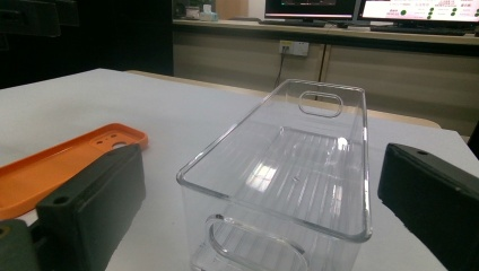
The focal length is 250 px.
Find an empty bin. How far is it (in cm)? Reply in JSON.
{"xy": [282, 169], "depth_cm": 26.8}
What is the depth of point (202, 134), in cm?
34.0
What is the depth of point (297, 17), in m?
1.737
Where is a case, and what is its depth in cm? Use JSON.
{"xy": [55, 164], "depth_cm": 26.6}
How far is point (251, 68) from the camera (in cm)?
160.4
